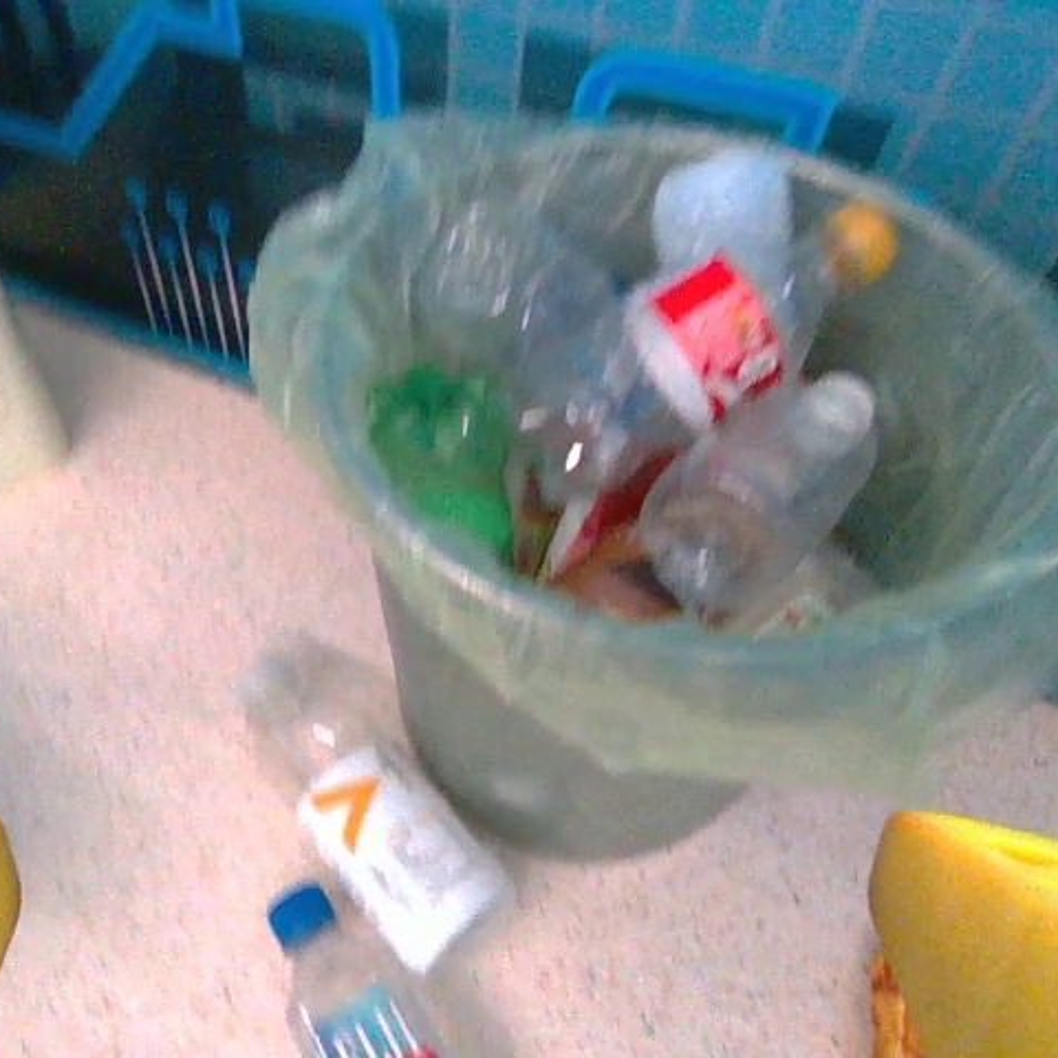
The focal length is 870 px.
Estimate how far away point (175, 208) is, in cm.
61.5
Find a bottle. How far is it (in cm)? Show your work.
Location: (353, 1008)
Edges: (290, 1012), (387, 964)
Size in the image = √((387 − 290)² + (1012 − 964)²) = 108 px
True size ≈ 5.2 cm
Depth = focal length × true size ÷ size in the image = 870 × 5.2 ÷ 108 = 41.9 cm
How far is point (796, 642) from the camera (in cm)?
22.2
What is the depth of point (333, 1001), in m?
0.422
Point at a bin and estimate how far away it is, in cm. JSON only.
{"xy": [589, 732], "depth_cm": 25.8}
